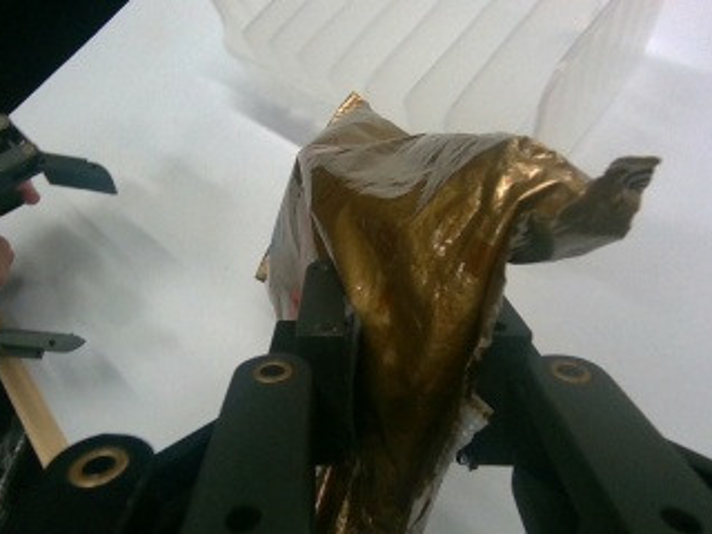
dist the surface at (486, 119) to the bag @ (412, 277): 18.1 centimeters
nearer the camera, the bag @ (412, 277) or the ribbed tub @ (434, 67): the bag
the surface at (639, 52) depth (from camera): 25.7 centimeters
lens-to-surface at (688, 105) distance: 24.4 centimeters
